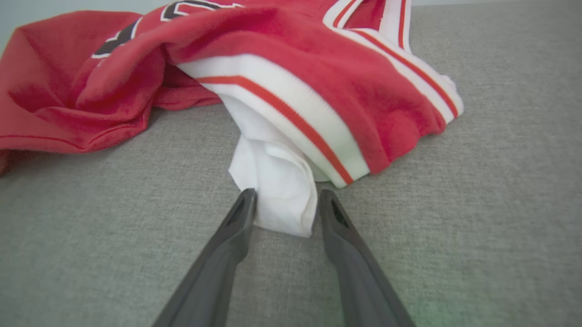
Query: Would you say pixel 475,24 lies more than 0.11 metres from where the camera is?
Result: yes
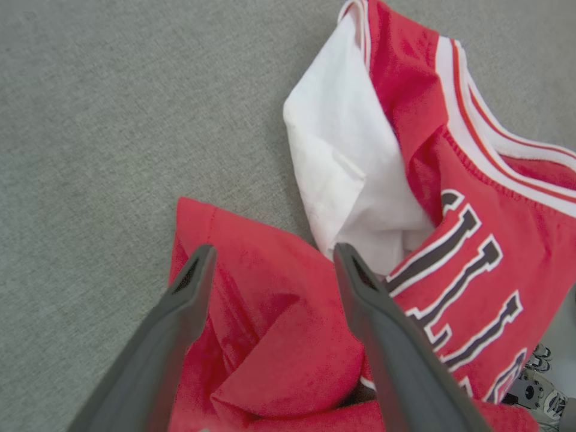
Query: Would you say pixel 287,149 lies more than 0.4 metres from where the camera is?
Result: no
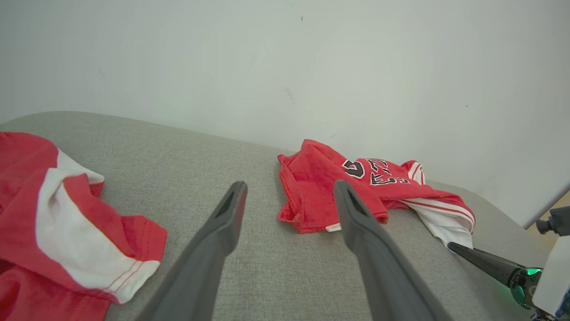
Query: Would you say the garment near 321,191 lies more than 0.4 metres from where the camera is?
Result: no
